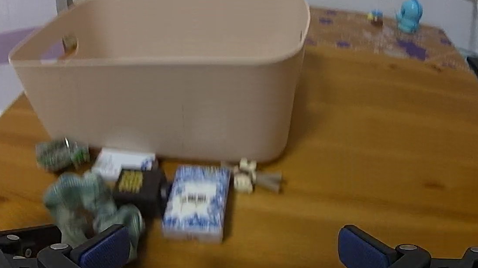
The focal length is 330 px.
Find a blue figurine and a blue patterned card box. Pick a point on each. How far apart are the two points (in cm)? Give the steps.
Blue figurine: at (410, 14), depth ≈ 52.7 cm
Blue patterned card box: at (196, 205), depth ≈ 25.6 cm
Difference in the image plane ≈ 47.7 cm
Depth difference = 52.7 - 25.6 = 27.1 cm
Total distance = √(difference in the image plane² + depth difference²) = √(47.7² + 27.1²) = 54.9 cm
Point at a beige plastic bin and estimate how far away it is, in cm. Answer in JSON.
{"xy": [170, 90], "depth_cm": 24.4}
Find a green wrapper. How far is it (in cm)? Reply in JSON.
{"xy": [59, 154], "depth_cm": 29.8}
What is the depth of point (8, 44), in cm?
70.1
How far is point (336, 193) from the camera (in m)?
0.287
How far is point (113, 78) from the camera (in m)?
0.241
